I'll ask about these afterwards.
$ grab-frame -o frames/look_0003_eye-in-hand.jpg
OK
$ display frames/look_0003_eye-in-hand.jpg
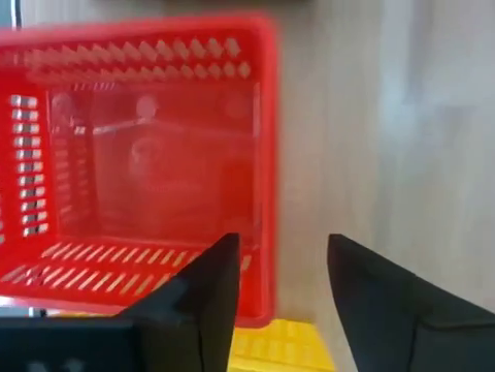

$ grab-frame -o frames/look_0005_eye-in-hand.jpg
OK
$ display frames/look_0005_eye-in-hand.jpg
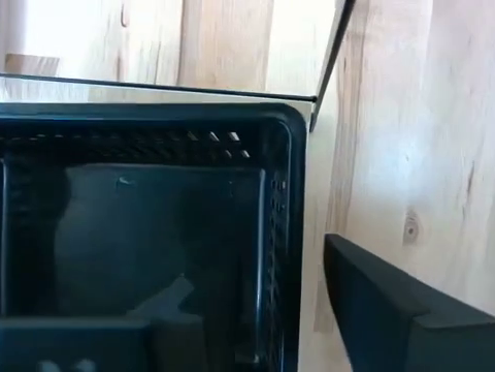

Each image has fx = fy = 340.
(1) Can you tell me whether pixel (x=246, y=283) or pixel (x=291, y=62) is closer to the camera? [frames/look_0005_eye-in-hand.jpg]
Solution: Pixel (x=246, y=283)
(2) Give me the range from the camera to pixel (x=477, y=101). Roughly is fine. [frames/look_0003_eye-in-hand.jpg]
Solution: 23 cm
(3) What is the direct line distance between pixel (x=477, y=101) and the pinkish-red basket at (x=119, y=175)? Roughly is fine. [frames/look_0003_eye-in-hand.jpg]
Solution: 27 cm
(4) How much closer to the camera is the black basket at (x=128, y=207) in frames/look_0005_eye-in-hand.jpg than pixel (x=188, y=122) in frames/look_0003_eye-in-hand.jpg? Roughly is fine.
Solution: 4 cm
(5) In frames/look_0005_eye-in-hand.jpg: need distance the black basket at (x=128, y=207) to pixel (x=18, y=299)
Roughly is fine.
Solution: 9 cm
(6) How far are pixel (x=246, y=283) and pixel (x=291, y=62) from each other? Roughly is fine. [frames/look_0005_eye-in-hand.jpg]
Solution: 14 cm
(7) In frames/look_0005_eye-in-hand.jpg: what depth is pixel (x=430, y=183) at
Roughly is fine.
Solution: 21 cm
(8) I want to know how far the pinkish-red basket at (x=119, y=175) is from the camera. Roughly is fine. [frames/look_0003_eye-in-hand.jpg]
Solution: 26 cm
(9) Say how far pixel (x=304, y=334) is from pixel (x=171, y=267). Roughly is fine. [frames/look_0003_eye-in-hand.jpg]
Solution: 11 cm
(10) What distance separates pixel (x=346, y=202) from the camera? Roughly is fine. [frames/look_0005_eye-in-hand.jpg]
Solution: 22 cm
